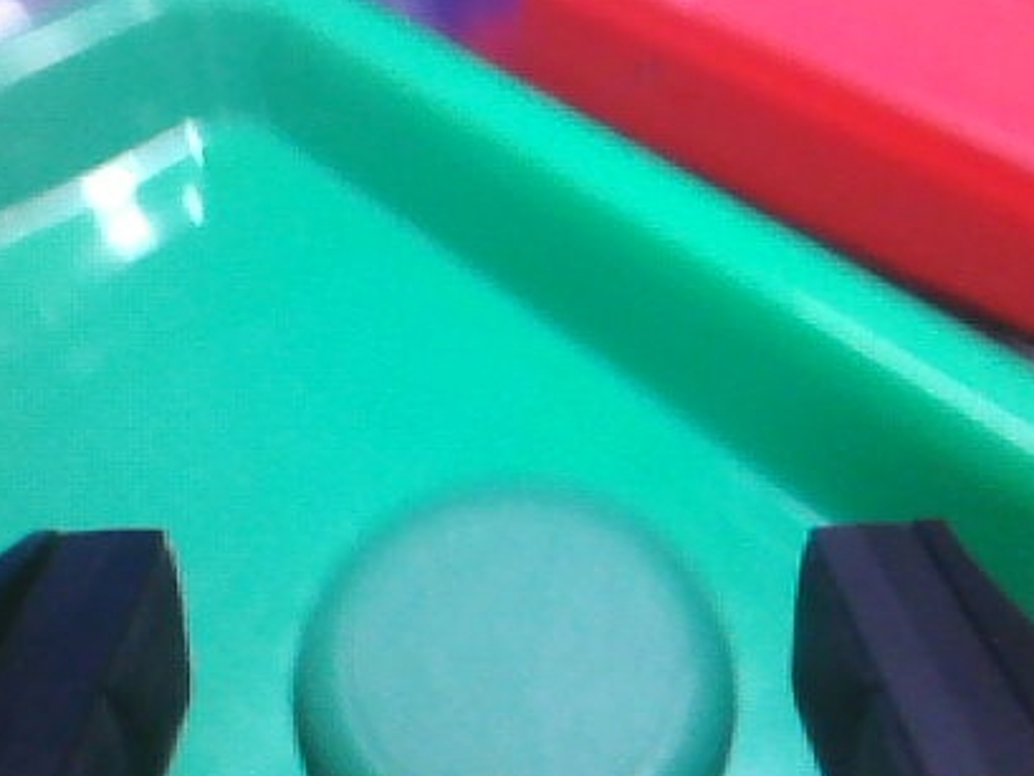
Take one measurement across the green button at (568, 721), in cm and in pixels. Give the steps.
Actual size ≈ 3.9 cm
Opposite edges: (294, 721), (734, 721)
Apparent size = 734 − 294 = 440 px
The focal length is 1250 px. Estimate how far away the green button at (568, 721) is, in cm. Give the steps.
Distance from the camera = focal length × actual size ÷ apparent size = 1250 × 3.9 ÷ 440 = 11.1 cm
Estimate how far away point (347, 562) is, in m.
0.12
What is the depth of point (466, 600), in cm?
11.8
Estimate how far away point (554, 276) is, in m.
0.24
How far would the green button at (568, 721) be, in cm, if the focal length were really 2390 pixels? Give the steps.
Distance from the camera = focal length × actual size ÷ apparent size = 2390 × 3.9 ÷ 440 = 21.2 cm
